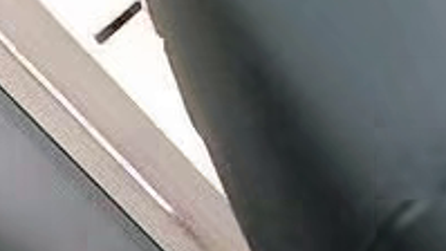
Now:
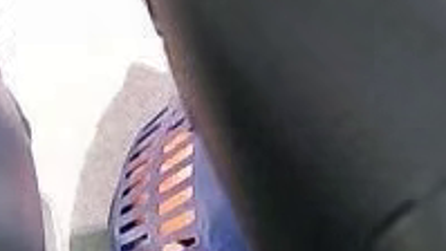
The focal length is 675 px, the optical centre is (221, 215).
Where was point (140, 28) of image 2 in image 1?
out of view
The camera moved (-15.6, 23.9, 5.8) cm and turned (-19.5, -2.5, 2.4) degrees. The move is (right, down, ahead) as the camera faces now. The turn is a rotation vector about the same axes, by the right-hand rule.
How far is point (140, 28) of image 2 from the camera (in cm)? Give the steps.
Match in image 1: out of view, so can't triangulate
Depth by eye ≈ 60.6 cm
